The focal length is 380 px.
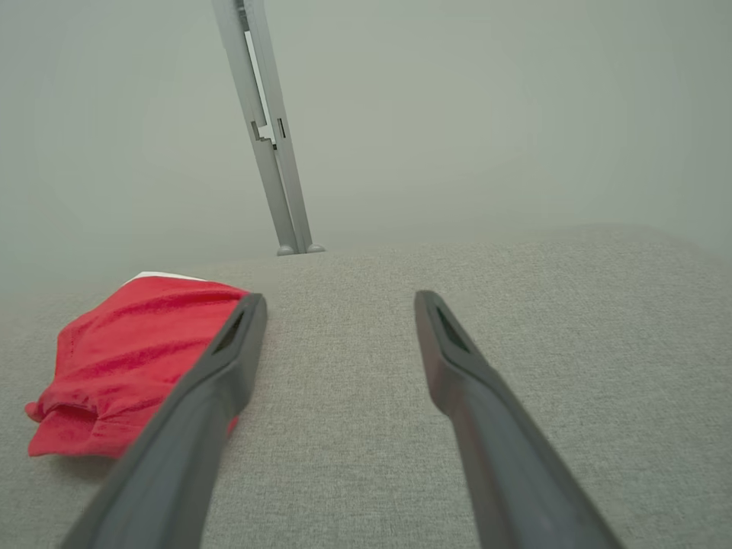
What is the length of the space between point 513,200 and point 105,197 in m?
0.840

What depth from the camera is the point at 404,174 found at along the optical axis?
2.361ft

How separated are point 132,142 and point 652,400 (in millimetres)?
854

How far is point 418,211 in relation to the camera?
75.8cm

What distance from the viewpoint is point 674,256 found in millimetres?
401

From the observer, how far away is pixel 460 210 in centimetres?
75.4

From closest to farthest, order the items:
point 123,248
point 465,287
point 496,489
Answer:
point 496,489, point 465,287, point 123,248

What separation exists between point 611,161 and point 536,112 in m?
0.167

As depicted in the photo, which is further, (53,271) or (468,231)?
(53,271)

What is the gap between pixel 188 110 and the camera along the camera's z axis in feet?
2.199

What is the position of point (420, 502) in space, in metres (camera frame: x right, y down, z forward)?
(0.030, 0.127, 0.213)

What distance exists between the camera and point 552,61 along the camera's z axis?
62.2 centimetres

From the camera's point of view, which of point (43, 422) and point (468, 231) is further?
point (468, 231)

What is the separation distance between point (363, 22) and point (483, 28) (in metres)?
0.187

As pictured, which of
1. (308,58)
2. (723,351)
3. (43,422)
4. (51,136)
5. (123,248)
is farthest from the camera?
(123,248)

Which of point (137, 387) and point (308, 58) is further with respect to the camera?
point (308, 58)

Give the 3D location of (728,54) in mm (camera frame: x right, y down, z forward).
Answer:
(566, -344, 612)

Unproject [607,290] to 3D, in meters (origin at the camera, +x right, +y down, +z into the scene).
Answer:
(0.214, 0.015, 0.356)

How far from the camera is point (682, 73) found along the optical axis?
628mm

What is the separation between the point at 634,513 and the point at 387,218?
0.618 m

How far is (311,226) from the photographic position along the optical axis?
0.780 meters

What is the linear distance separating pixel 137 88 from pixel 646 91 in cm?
87.7

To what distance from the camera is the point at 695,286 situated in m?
0.353
